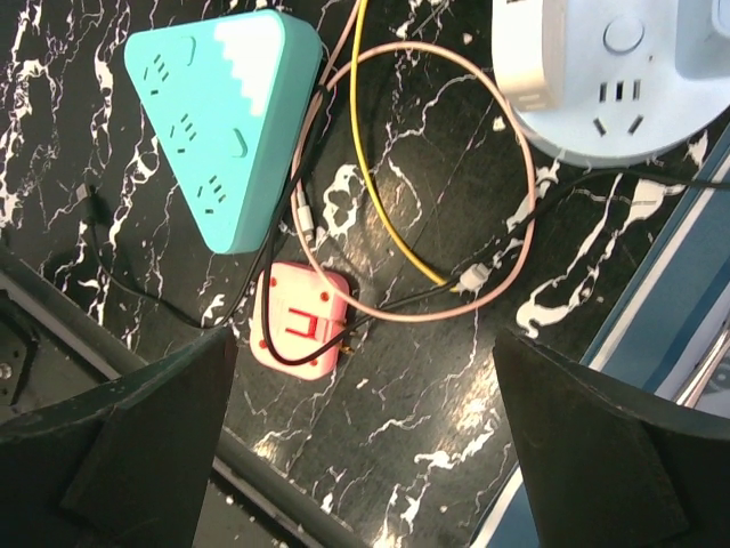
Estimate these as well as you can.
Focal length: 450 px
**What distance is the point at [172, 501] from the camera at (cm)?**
around 10.2 cm

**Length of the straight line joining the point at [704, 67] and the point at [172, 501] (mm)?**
around 224 mm

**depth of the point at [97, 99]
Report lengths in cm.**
around 33.3 cm

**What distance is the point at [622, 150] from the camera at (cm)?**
around 18.8 cm

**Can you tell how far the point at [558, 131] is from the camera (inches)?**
around 7.7 in

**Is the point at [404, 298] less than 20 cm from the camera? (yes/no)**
no

